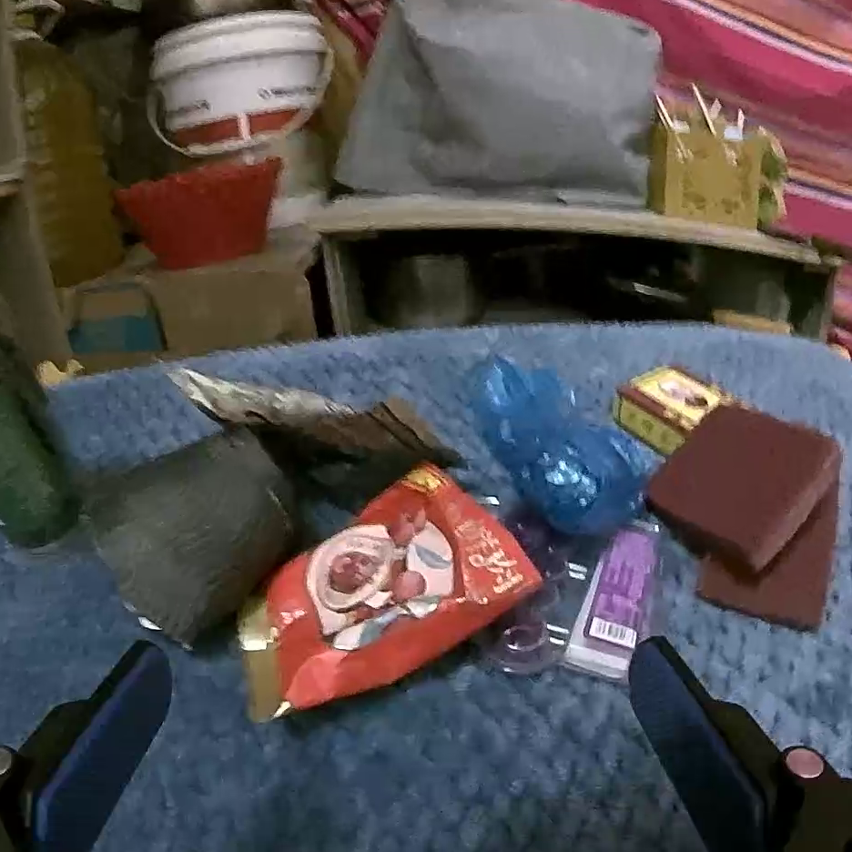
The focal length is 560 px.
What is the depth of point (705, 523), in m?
0.193
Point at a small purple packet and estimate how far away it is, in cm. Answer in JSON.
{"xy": [612, 622], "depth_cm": 17.9}
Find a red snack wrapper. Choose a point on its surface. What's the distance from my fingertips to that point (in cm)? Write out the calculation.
Where the fingertips would meet: pixel (395, 636), depth ≈ 13.1 cm
Red snack wrapper: pixel (424, 568), depth ≈ 18.4 cm
Forward = object depth - fingertip depth = 18.4 - 13.1 = 5.3 cm
Right of the fingertips ≈ 0.9 cm
Down from the fingertips ≈ -0.9 cm
Total distance = √(forward² + right² + down²) = √(5.3² + 0.9² + (-0.9)²) = 5.5 cm
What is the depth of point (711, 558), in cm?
19.9
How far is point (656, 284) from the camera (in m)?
0.707
